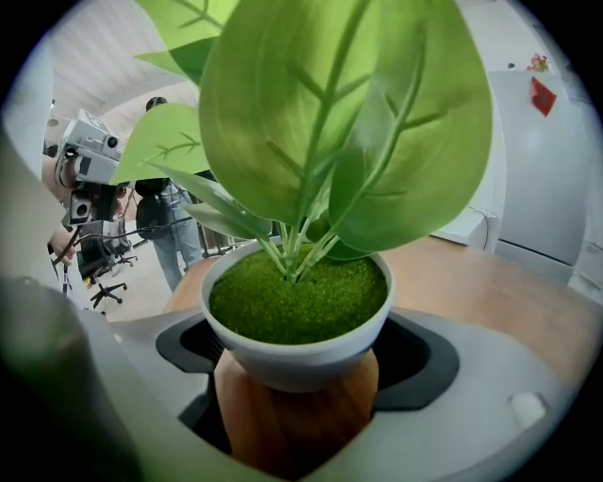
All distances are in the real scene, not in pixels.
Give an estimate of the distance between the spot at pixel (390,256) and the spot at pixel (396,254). 1.5 cm
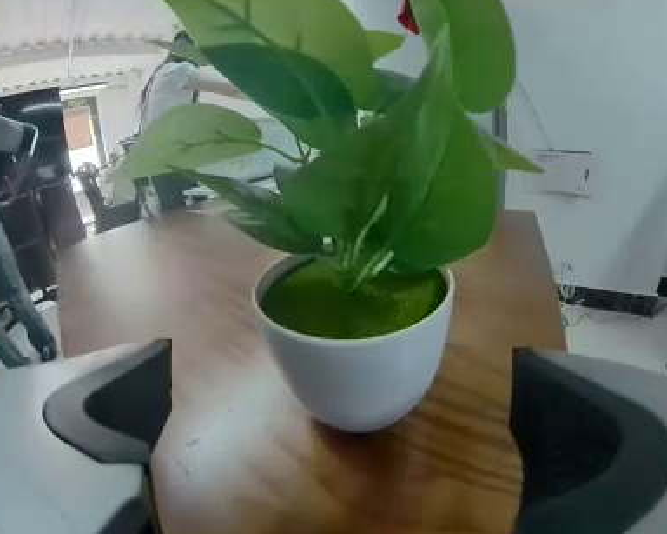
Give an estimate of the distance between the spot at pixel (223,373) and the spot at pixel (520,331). 22.0 cm
